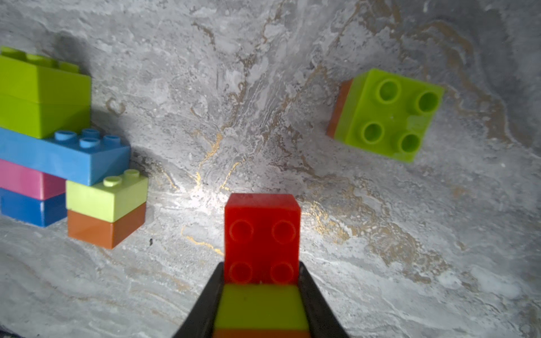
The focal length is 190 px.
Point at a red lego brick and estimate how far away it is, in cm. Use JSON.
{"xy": [262, 216], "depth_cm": 7.6}
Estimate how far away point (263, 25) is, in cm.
11.3
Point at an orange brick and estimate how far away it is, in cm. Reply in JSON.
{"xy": [104, 234], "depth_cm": 12.0}
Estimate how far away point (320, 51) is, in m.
0.114
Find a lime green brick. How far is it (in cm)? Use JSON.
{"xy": [104, 201], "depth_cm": 11.4}
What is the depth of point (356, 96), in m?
0.087
